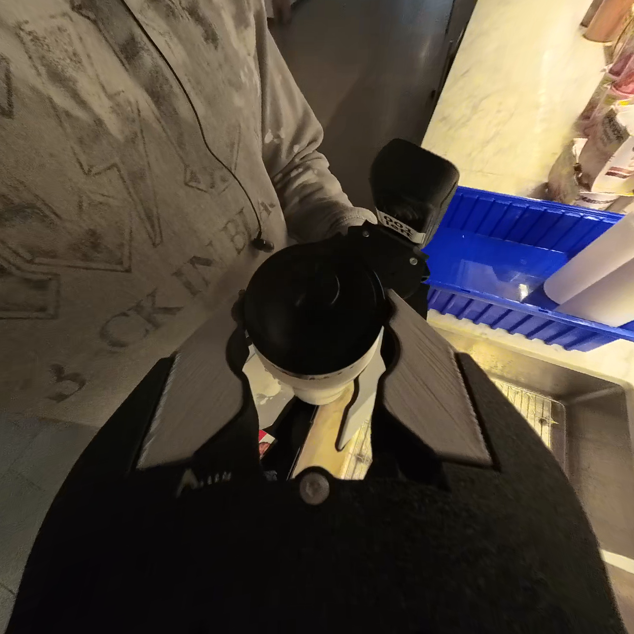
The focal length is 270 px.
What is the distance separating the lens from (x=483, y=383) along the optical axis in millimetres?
79

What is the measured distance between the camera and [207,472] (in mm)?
64

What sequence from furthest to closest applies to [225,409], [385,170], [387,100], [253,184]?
1. [387,100]
2. [253,184]
3. [385,170]
4. [225,409]

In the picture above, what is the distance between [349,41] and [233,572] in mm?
4627

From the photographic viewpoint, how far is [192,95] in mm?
184

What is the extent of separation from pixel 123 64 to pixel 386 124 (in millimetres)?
2799

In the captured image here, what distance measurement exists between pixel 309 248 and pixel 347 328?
0.045 m

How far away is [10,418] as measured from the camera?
133.7 centimetres

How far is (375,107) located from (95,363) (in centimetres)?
312.9

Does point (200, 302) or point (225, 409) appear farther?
point (200, 302)

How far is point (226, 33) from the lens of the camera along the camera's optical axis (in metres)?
0.200

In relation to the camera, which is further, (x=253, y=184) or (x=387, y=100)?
(x=387, y=100)

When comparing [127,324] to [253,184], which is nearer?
[127,324]

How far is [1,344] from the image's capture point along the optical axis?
0.462 feet

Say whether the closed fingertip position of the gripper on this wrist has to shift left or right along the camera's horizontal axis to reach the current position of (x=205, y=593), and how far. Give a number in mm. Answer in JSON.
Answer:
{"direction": "left", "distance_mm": 17}

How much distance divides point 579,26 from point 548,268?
4.517ft

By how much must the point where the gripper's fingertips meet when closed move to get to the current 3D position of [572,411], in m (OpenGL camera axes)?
(0.551, -0.219, -0.422)

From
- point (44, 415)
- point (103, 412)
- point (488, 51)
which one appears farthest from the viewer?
point (488, 51)

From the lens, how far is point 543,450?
6.2 cm

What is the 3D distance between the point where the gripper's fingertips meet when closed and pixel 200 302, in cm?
12.6

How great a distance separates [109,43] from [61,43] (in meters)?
0.024

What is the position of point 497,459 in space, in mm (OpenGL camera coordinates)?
(41, -32, -61)

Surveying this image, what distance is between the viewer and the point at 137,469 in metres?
0.058

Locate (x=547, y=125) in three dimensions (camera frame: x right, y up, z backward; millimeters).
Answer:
(710, 587, -817)

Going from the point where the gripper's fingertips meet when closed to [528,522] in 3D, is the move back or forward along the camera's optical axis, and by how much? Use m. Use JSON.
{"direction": "back", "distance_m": 0.102}

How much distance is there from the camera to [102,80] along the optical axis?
0.469ft

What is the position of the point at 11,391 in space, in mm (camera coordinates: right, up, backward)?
(-174, -42, -152)
